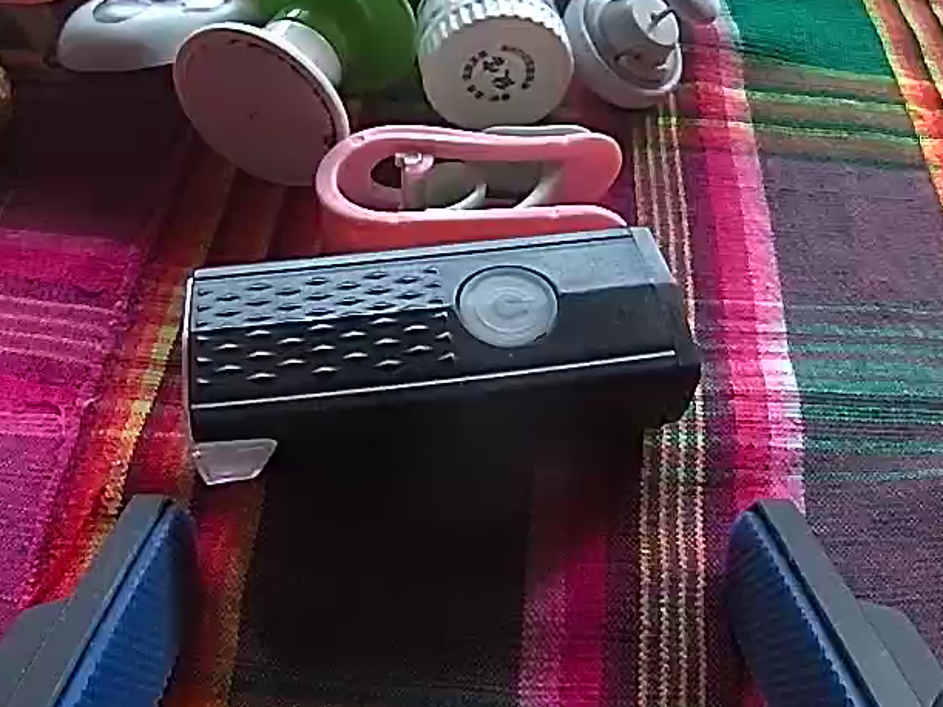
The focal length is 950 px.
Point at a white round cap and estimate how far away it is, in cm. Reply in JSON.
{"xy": [490, 50], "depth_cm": 16.0}
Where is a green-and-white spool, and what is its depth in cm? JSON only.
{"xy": [275, 57], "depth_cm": 14.3}
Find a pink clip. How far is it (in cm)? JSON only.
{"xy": [462, 175], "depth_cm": 15.0}
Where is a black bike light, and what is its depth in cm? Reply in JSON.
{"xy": [437, 345], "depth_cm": 11.8}
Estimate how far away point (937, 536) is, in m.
0.122
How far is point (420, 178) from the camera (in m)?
0.148
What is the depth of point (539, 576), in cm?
12.0
